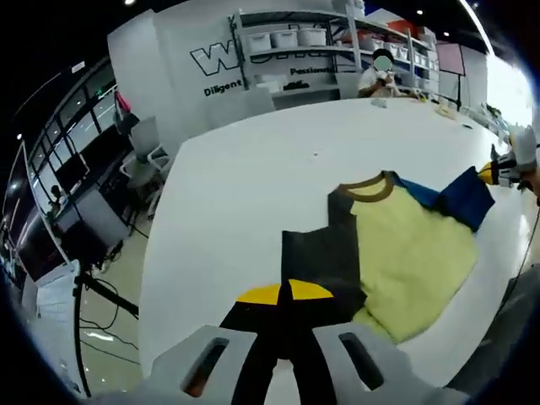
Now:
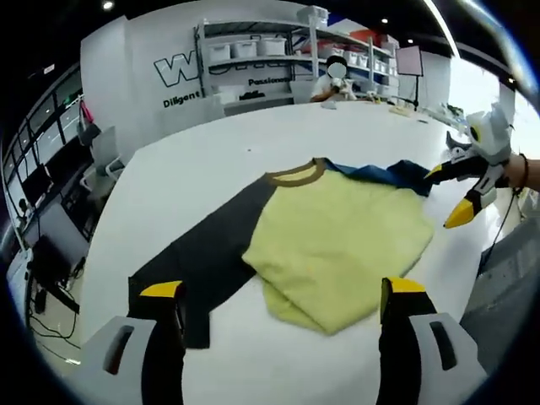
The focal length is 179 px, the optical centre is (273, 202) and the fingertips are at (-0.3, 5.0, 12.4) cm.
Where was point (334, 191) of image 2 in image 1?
[403, 210]
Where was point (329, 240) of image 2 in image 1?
[402, 261]
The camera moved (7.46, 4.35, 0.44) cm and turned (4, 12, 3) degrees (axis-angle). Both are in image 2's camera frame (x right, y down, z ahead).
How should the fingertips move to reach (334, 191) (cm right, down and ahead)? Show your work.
In image 1: (403, 210)
Lens distortion: large, but it has little effect on this depth
Corrected for the turn = (403, 210) rotated by (-4, -12, -3) degrees = (354, 216)
Shift in y = 216 - 191 = 25 px
Pixels from centre = 216 - 202 = 14 px
Depth = (focal length · move down - pixels from centre · move ahead) / shift = (179 · 4.35 - 14 · 0.44) / 25 = (778.65 - 6.16) / 25 = 772.49 / 25 = 30.9 cm
Right of the camera ≈ 10.9 cm
Down from the camera ≈ -1.8 cm
From the fingertips = (right, down, depth) - fingertips = (10.9, -1.8, 30.9) - (-0.3, 5.0, 12.4) = (11.2, -6.8, 18.5) cm
Would the fingertips close on that exact spot? no
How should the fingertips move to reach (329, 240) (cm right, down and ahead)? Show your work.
In image 1: (402, 261)
Lens distortion: too large to triangulate
Estimated depth ≈ 22.8 cm
Right of the camera ≈ 7.4 cm
Down from the camera ≈ 5.2 cm
From the fingertips = (right, down, depth) - fingertips = (7.4, 5.2, 22.8) - (-0.3, 5.0, 12.4) = (7.7, 0.2, 10.4) cm
Would the fingertips close on that exact spot? no
